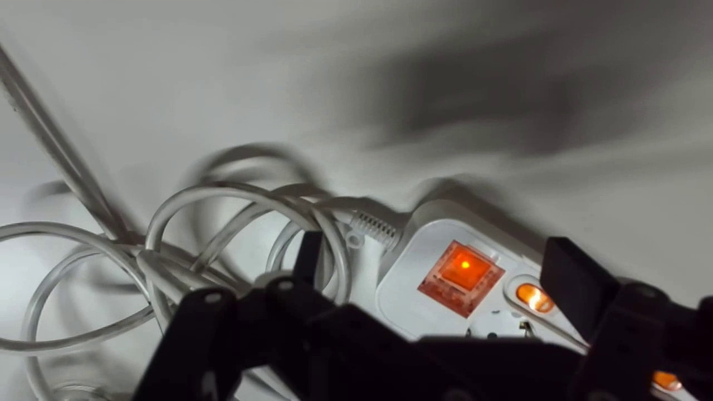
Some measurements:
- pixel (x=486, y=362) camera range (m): 0.089
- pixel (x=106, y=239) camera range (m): 0.261
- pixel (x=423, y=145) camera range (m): 0.243
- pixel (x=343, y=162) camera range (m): 0.251
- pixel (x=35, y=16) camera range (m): 0.242
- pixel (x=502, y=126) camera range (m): 0.235
